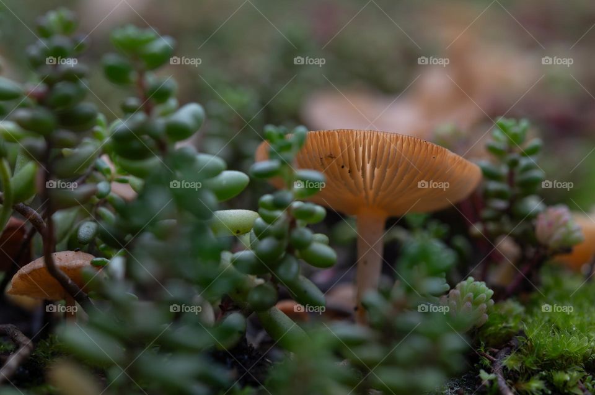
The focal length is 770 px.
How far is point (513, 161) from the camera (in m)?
0.17
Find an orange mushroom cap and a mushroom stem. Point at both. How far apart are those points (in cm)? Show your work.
Orange mushroom cap: pixel (382, 172), depth: about 15.3 cm
Mushroom stem: pixel (369, 256), depth: about 16.7 cm
Gap in the image plane: about 1.8 cm
Depth gap = 16.7 - 15.3 = 1.4 cm
Straight-line distance = sqrt(gap in the image plane^2 + depth gap^2) = sqrt(1.8^2 + 1.4^2) = 2.3 cm
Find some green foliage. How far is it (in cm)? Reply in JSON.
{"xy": [511, 181], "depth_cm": 17.4}
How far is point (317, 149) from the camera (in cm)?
14.9
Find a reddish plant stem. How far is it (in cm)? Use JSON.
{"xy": [51, 246], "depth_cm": 12.5}
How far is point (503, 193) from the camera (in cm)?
17.1
